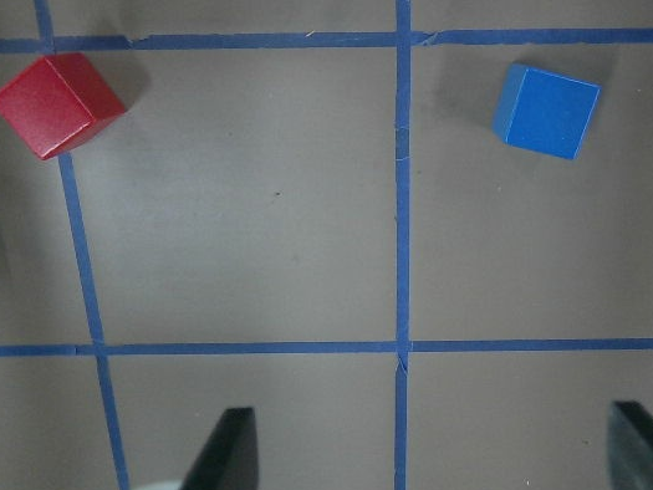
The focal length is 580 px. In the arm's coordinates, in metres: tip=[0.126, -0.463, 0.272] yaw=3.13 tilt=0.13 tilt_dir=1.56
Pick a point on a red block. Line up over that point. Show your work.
Red block: pixel (57, 103)
Going straight down, the gripper lands at: (401, 199)
Gap right in the image: about -0.216 m
Gap up in the image: about 0.078 m
Image right, in the arm's axes = (cos(yaw), sin(yaw)) = (cos(3.13), sin(3.13)) = (-1.000, 0.012)
Image up, in the arm's axes = (-sin(yaw), cos(yaw)) = (-0.012, -1.000)
Move = gap right * image right + gap up * image up = -0.216 * (-1.000, 0.012) + 0.078 * (-0.012, -1.000) = (0.215, -0.081) m
New position = tip + move = (0.126, -0.463) + (0.215, -0.081) = (0.341, -0.544) m
Distance to move = sqrt(0.215^2 + (-0.081)^2) = 0.230 m
Lined up before moving (within 0.02 m)? 0.230 >= 0.02, so no
